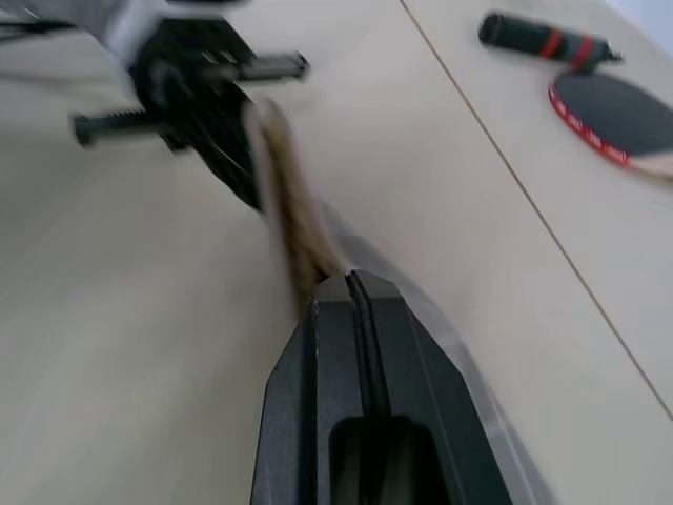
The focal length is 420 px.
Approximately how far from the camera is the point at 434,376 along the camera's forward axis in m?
0.063

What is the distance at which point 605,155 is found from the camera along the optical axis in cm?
39.0

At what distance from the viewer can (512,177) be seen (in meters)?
0.346

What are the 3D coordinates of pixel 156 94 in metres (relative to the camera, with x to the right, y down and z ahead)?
(-0.084, -0.076, 0.196)

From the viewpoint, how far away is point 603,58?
486 mm

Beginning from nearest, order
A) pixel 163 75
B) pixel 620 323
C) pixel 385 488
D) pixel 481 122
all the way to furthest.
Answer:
pixel 385 488 < pixel 163 75 < pixel 620 323 < pixel 481 122

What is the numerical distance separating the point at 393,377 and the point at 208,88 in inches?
6.89

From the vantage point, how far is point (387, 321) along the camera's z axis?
7.0 cm

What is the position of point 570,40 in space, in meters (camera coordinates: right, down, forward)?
(0.275, -0.245, 0.468)

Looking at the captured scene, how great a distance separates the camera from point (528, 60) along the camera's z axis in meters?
0.471

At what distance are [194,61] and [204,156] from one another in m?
0.043

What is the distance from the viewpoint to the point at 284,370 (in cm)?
6.4

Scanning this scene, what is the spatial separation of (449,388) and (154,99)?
0.641 feet

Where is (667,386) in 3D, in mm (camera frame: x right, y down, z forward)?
(204, 81, 248)

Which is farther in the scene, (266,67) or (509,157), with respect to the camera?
(509,157)

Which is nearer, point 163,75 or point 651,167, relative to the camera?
point 163,75

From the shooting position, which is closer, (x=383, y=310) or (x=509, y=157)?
(x=383, y=310)

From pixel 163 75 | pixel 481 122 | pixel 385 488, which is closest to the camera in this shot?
pixel 385 488

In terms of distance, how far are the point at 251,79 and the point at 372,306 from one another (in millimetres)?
179

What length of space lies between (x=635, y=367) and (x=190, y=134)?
0.957 ft

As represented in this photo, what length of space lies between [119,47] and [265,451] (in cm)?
21.4

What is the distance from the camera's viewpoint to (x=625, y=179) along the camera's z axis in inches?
14.68

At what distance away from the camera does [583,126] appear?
1.330 ft
